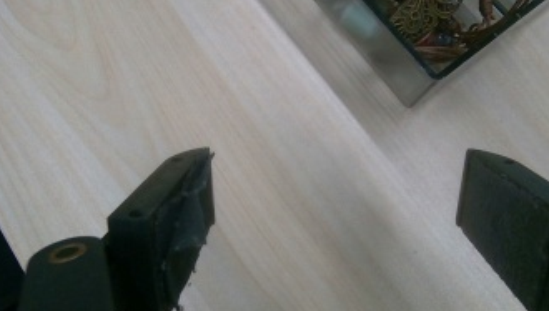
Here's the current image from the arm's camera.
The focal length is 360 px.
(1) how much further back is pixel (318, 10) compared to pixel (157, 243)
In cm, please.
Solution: 9.2
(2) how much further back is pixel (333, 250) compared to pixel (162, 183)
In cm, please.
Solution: 6.4
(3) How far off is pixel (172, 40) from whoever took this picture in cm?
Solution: 16.4
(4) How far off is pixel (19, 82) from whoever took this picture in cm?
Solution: 16.7
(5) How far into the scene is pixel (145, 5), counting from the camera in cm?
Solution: 16.8
